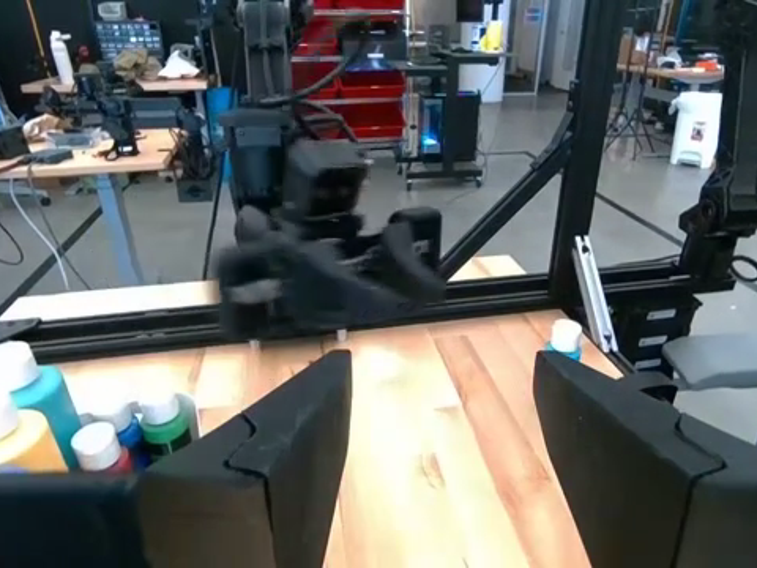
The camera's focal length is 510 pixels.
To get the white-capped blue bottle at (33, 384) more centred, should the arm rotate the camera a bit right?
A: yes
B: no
B
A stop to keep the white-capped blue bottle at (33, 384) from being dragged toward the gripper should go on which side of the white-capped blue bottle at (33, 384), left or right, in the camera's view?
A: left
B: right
B
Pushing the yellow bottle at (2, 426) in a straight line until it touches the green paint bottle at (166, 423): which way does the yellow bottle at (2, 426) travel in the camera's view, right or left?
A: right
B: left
A
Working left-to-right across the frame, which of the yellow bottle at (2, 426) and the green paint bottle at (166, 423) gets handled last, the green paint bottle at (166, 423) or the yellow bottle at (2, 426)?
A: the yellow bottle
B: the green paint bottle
B
